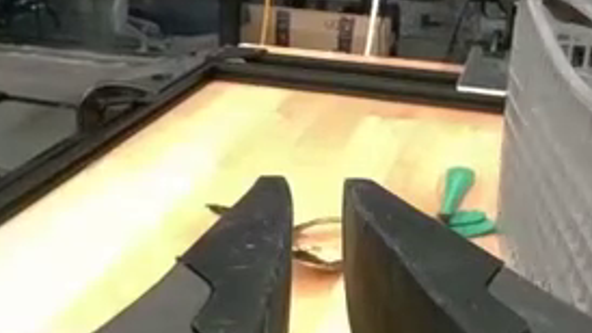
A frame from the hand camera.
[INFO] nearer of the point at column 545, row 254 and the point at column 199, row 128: point at column 545, row 254
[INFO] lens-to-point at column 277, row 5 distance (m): 3.614
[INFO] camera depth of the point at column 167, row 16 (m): 3.147
